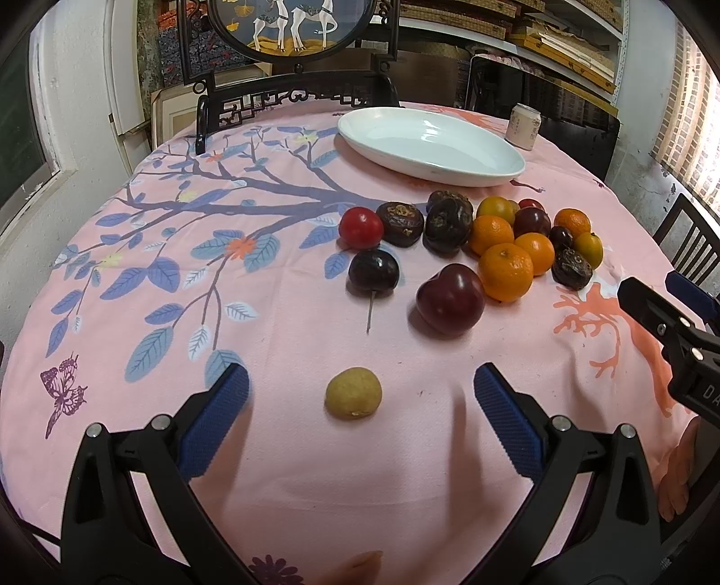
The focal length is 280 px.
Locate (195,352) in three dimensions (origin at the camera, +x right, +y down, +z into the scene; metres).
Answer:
(-0.098, 0.039, 0.140)

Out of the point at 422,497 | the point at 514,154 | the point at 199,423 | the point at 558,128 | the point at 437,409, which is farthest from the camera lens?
the point at 558,128

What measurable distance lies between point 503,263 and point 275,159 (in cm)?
28.6

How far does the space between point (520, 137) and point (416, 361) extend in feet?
1.73

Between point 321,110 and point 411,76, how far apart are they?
0.77m

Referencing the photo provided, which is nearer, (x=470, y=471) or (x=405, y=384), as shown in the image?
(x=470, y=471)

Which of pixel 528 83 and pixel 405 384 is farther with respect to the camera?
pixel 528 83

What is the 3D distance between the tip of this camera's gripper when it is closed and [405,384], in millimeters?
31

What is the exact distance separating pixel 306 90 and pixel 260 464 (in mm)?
544

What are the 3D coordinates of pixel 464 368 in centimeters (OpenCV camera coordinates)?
(5.9, 4.7, 14.4)

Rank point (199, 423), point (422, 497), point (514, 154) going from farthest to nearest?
point (514, 154) > point (422, 497) > point (199, 423)

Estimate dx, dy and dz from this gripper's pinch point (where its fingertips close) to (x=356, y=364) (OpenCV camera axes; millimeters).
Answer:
(-2, 8, 14)

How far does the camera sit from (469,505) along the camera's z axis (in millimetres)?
92

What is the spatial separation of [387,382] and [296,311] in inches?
2.71

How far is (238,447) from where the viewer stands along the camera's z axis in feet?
0.35

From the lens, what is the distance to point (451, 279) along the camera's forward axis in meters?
0.14

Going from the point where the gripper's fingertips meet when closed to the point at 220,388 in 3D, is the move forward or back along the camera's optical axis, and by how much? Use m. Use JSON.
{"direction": "back", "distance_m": 0.041}

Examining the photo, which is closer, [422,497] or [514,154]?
[422,497]

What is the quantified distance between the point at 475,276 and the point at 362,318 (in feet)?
0.23

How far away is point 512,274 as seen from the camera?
158mm

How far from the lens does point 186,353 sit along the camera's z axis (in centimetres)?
13.9

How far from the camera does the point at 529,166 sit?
0.35 meters

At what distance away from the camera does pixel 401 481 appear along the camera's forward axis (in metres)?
0.10

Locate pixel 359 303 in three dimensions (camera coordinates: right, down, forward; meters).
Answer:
(0.000, 0.011, 0.172)

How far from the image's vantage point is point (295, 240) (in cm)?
20.8

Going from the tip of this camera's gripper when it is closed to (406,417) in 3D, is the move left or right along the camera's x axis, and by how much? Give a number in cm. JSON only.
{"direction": "right", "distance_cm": 2.3}

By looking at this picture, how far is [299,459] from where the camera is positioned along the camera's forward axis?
0.11m
